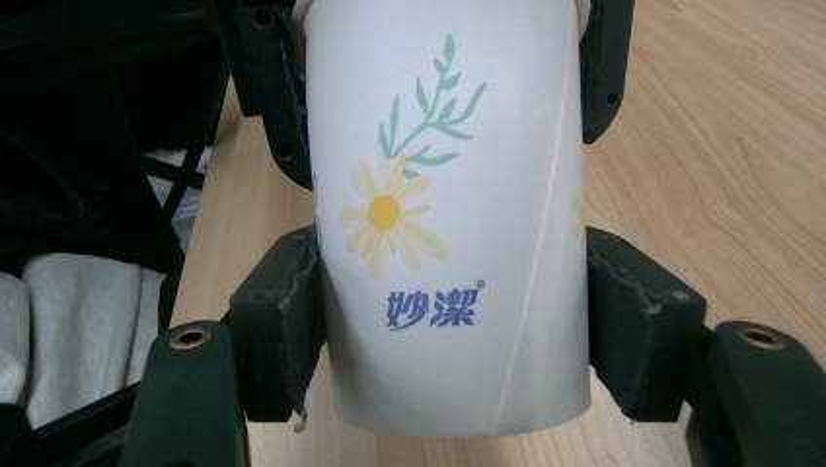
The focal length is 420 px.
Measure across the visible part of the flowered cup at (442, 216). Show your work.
Physical span ≈ 4.7 cm
Edge pixels: (317, 221), (580, 212)
Apparent span = √((580 - 317)² + (221 - 212)²) = 263 px
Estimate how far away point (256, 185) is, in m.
0.313
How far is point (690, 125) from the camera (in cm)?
26.3
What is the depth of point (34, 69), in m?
0.271
